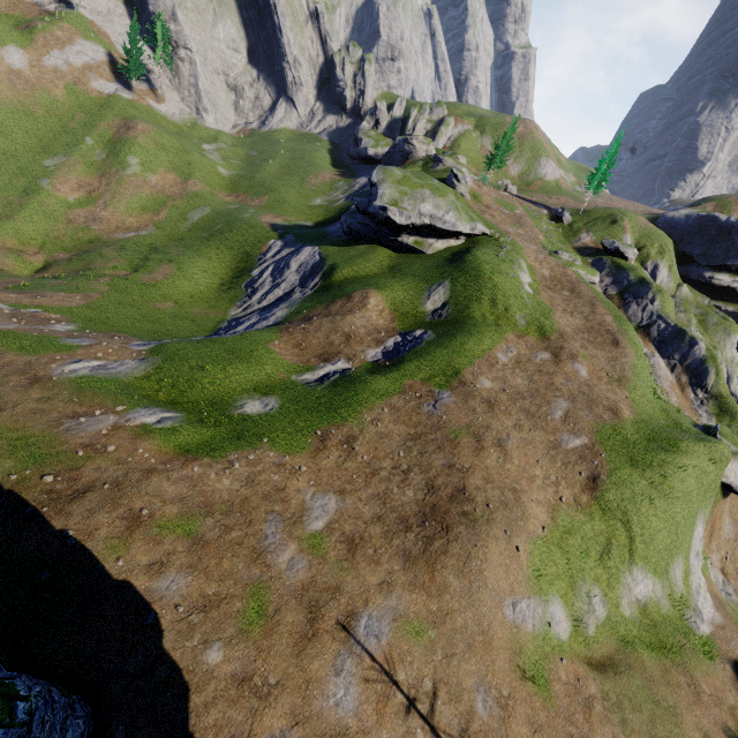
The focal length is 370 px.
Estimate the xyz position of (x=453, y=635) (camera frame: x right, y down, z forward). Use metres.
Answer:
(3.20, 10.09, 13.95)

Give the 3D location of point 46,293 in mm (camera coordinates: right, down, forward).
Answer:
(-27895, -6537, 31938)

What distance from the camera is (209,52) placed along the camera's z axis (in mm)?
67312

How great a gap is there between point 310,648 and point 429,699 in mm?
4266

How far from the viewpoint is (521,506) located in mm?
17594

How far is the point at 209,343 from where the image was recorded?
26.3 meters

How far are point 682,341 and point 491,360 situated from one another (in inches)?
984

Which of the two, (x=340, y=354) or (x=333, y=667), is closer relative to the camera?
(x=333, y=667)

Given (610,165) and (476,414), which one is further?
(610,165)

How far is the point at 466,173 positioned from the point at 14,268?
183ft

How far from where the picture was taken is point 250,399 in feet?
73.1

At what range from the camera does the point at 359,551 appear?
1535cm

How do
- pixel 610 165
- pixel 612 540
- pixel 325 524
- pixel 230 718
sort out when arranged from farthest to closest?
pixel 610 165
pixel 612 540
pixel 325 524
pixel 230 718

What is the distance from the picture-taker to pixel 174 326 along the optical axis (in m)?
33.2

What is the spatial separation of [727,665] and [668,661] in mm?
3916

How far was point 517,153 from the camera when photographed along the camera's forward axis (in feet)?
217

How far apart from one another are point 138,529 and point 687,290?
211ft

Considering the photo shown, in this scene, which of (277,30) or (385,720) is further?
(277,30)

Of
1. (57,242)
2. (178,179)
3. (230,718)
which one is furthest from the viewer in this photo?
(178,179)

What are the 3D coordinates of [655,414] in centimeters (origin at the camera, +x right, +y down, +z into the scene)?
(2024, 322, 2606)

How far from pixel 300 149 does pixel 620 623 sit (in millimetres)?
76363

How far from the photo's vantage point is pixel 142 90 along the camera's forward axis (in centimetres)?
6262

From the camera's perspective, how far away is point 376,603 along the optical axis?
13.9 m
